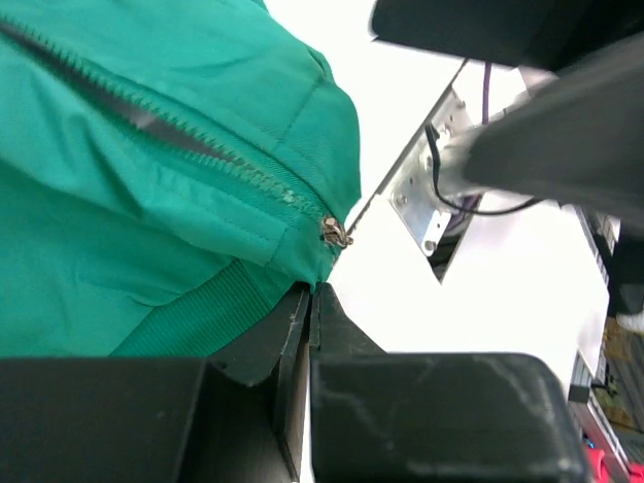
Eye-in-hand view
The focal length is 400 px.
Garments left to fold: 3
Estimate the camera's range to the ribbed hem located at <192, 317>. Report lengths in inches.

7.6

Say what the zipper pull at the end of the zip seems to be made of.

It seems to be made of metal.

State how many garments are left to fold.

3 garments

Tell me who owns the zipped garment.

Can't tell from the photo

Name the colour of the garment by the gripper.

Green

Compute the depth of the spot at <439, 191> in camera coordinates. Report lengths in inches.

16.7

